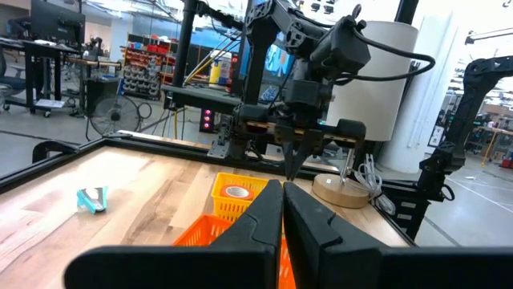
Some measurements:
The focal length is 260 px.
what sideways move puts the gripper in line with the teal stapler remover, in cm? Count left as positive. +28.1
How much distance separates the camera from the teal stapler remover, in cm? 42.3
